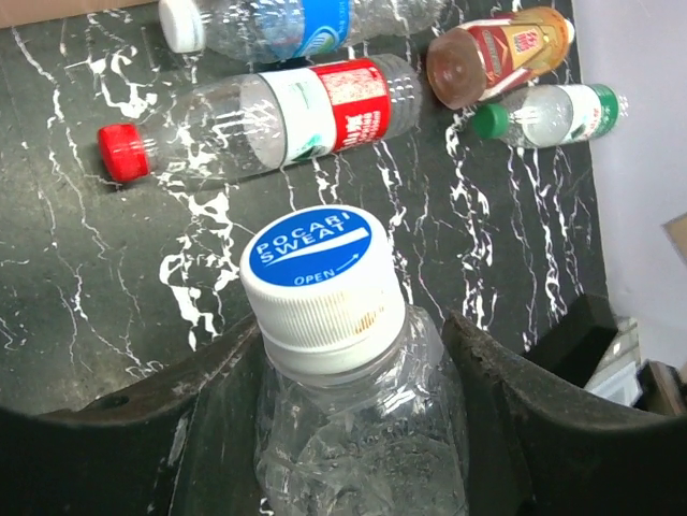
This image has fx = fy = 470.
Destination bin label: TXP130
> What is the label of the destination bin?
TXP130
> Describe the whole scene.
A gripper with dark fingers holds a clear bottle with a white and blue cap in the foreground. Beyond it, four more plastic bottles lie on a black surface with white marble-like veins. A pale area and some dark and light items are at the right.
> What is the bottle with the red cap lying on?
It is lying on a dark surface with white marble-like veins.
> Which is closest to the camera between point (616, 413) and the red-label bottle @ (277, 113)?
point (616, 413)
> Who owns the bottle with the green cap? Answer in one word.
Unknown
